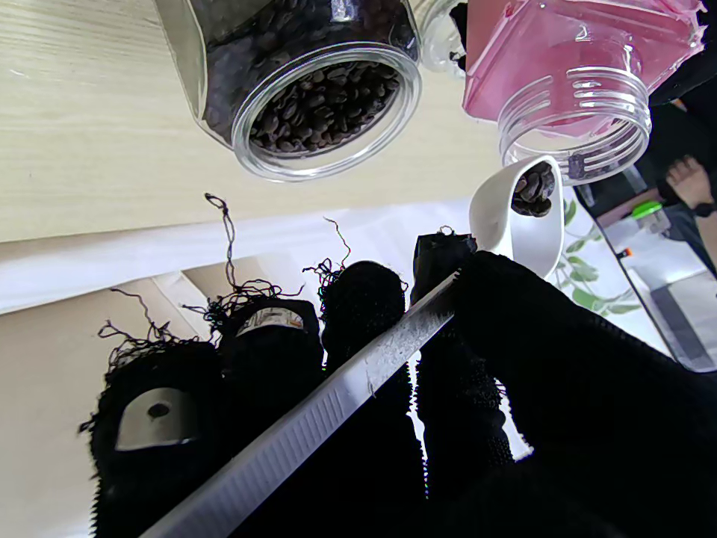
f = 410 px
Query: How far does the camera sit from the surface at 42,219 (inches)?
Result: It's roughly 15.7 inches from the lens.
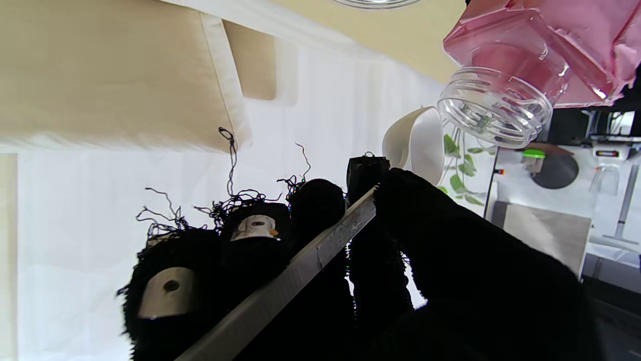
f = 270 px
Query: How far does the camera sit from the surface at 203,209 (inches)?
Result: It's roughly 16.8 inches from the lens.
